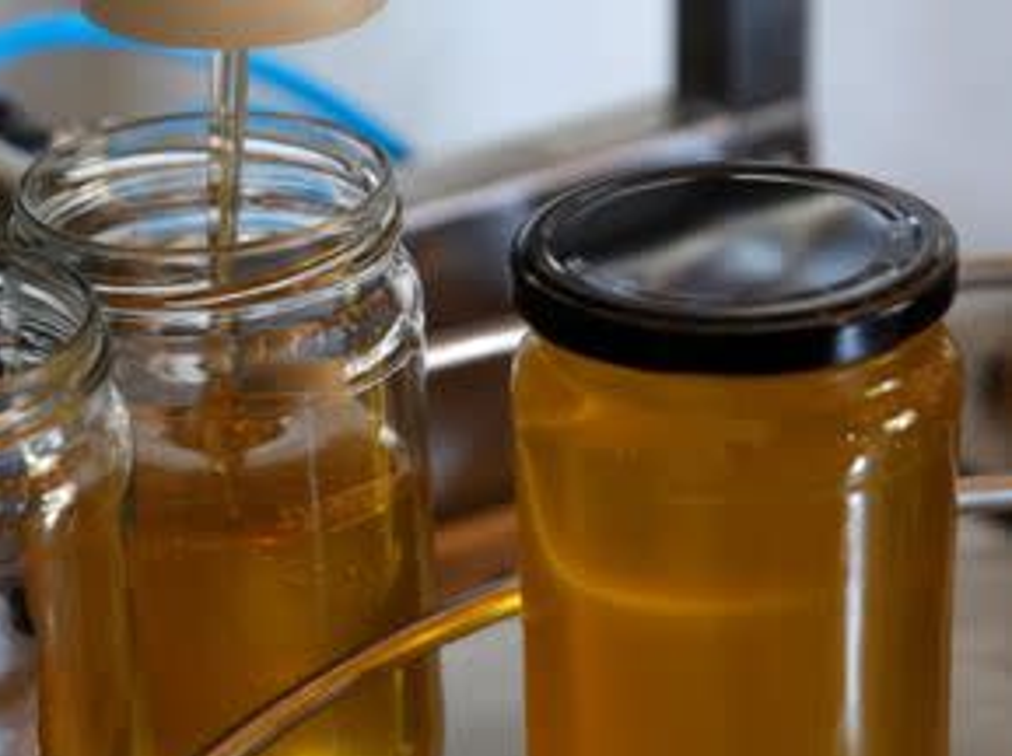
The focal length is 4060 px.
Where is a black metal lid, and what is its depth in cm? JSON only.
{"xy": [733, 271], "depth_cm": 74.4}
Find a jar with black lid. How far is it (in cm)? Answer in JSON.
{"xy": [740, 572], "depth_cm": 75.2}
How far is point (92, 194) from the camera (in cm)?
85.0
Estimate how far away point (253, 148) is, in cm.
85.7
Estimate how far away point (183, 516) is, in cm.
82.6
